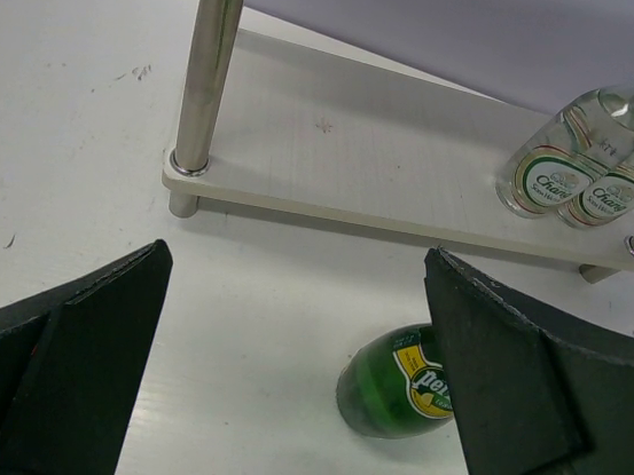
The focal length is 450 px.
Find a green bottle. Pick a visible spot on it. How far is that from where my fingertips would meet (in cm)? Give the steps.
Where the fingertips would meet: pixel (295, 256), depth ≈ 14.9 cm
Green bottle: pixel (392, 395), depth ≈ 27.5 cm
Forward = object depth - fingertip depth = 27.5 - 14.9 = 12.6 cm
Right of the fingertips ≈ 5.4 cm
Down from the fingertips ≈ 10.1 cm
Total distance = √(forward² + right² + down²) = √(12.6² + 5.4² + 10.1²) = 17.0 cm
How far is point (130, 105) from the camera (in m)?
0.437
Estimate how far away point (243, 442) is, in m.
0.314
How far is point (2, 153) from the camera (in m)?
0.369
